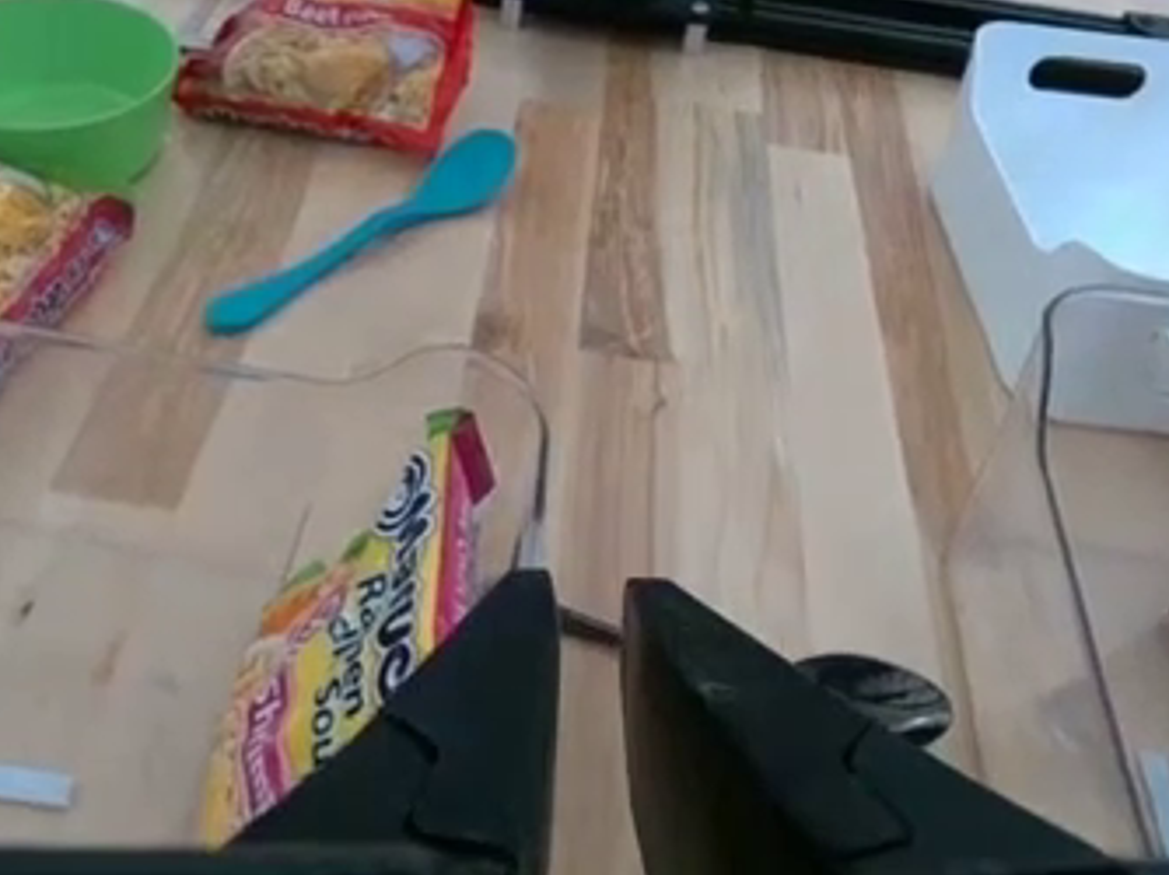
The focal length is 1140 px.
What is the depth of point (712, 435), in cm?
44.4
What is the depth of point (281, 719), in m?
0.268
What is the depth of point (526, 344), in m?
0.471
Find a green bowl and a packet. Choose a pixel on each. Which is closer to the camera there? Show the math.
Green bowl: pixel (40, 68), depth ≈ 53.9 cm
Packet: pixel (365, 610), depth ≈ 26.6 cm
Compare the depths: 26.6 < 53.9
Closer to the camera: packet
